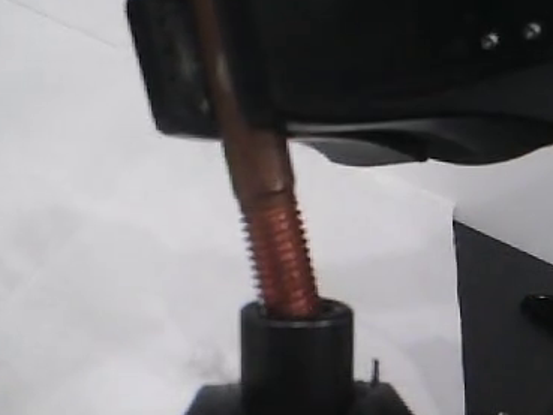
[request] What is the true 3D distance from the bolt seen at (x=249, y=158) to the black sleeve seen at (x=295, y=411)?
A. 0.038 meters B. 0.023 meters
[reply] A.
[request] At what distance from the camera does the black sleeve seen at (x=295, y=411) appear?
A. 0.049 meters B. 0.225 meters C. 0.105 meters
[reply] C.
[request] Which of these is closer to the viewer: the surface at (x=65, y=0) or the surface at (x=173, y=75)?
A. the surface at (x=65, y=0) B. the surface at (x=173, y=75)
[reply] B.
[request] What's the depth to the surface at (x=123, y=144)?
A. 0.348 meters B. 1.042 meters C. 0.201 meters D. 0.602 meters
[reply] D.
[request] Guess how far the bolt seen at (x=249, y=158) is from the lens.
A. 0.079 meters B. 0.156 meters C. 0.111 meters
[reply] C.
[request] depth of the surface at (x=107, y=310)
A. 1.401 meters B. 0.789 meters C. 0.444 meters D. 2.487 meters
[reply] C.
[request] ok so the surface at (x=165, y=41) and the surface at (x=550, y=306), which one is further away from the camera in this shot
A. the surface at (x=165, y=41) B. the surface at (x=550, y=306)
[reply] B.
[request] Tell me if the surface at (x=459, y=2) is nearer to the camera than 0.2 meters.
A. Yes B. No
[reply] A.
